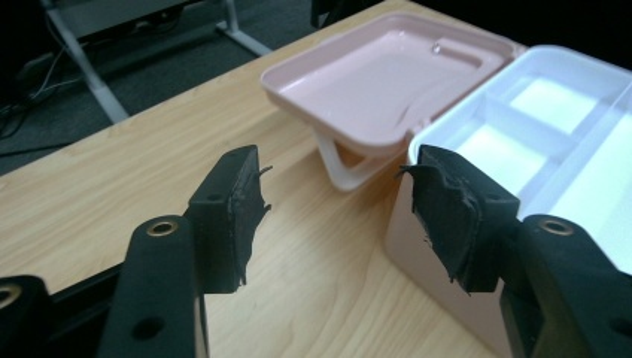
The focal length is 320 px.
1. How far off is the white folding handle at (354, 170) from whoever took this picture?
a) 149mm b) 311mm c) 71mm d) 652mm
b
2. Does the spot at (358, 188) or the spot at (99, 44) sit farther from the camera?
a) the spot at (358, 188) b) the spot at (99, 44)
b
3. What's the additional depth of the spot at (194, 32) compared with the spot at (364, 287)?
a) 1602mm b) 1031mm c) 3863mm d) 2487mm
a
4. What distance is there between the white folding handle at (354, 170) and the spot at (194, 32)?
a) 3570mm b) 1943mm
b
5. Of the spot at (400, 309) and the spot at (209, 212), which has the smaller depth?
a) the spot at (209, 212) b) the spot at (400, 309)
a
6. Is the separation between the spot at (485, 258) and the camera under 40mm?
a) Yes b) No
b
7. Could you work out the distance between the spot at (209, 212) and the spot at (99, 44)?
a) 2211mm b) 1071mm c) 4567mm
a
